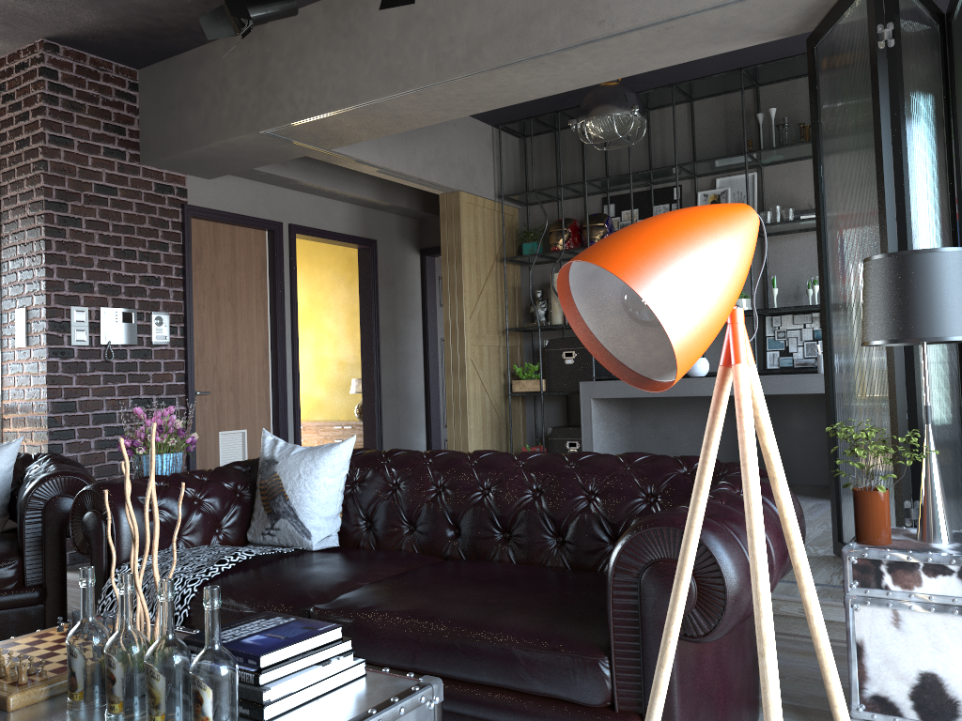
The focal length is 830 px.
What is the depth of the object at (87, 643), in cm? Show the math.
Opposite edges: (90, 566), (82, 718)
Actual size ≈ 32.2 cm
Size in pixels = sqrt((90 - 82)^2 + (718 - 566)^2) = 152 px
Depth = focal length * actual size / size in pixels = 830 * 32.2 / 152 = 175.8 cm
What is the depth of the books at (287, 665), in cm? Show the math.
Opposite edges: (239, 677), (350, 649)
Actual size ≈ 25.3 cm
Size in pixels = sqrt((350 - 239)^2 + (677 - 649)^2) = 114 px
Depth = focal length * actual size / size in pixels = 830 * 25.3 / 114 = 184.2 cm
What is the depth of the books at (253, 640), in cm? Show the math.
Opposite edges: (191, 645), (332, 623)
Actual size ≈ 31.5 cm
Size in pixels = sqrt((332 - 191)^2 + (645 - 623)^2) = 143 px
Depth = focal length * actual size / size in pixels = 830 * 31.5 / 143 = 182.8 cm
